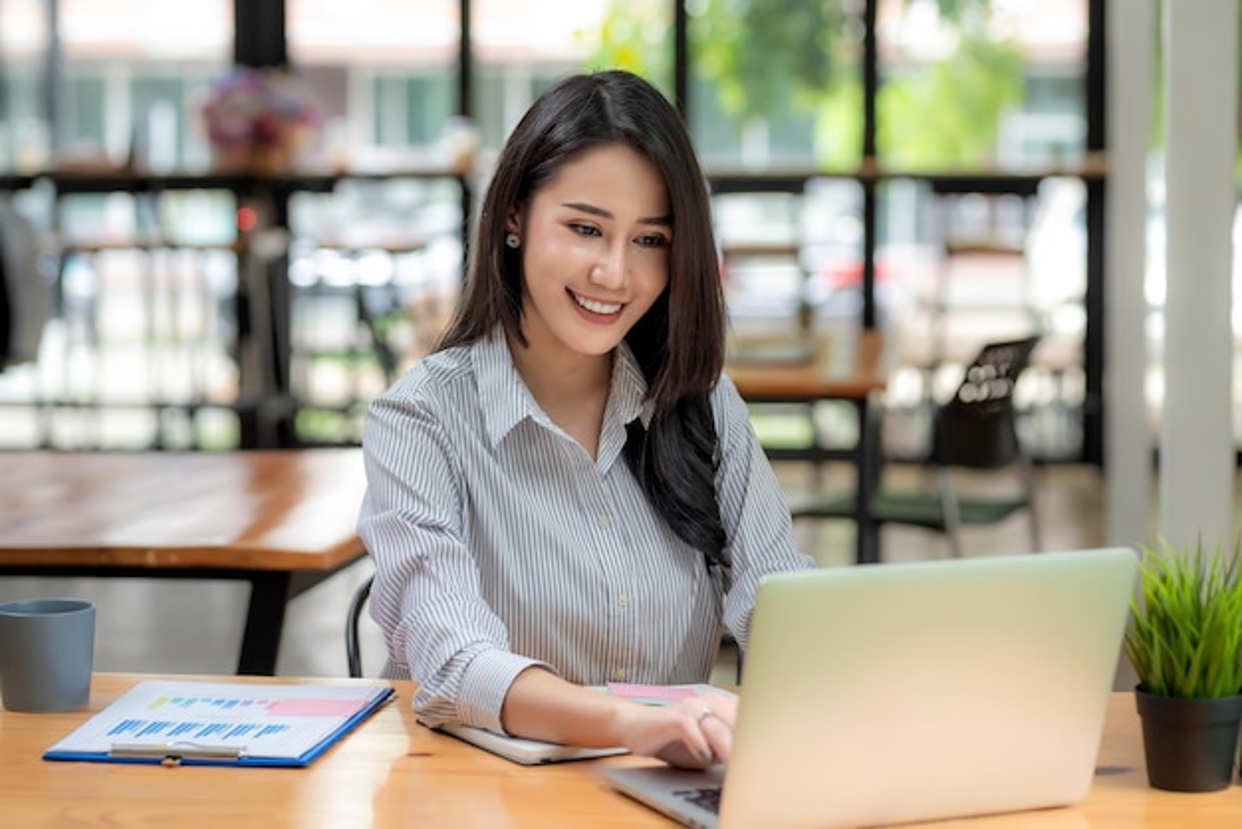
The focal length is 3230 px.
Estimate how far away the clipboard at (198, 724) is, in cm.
272.5
